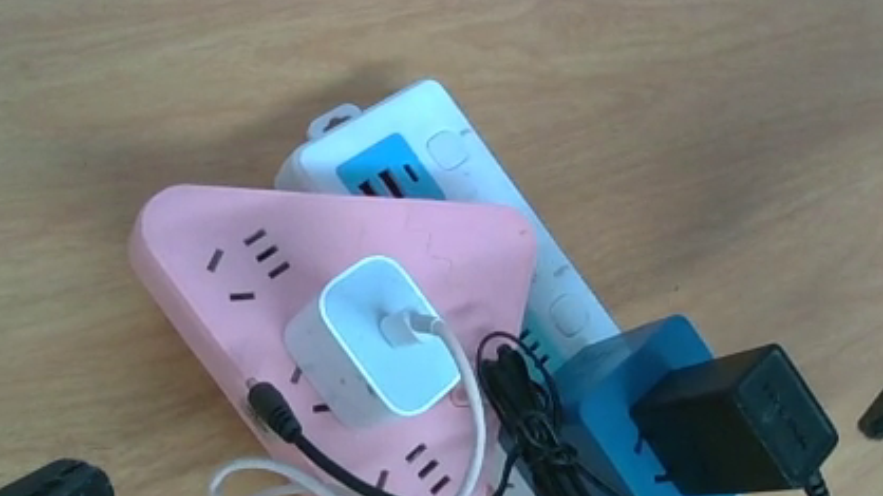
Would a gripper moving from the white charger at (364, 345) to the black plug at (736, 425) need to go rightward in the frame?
yes
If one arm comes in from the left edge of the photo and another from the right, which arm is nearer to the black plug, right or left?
right
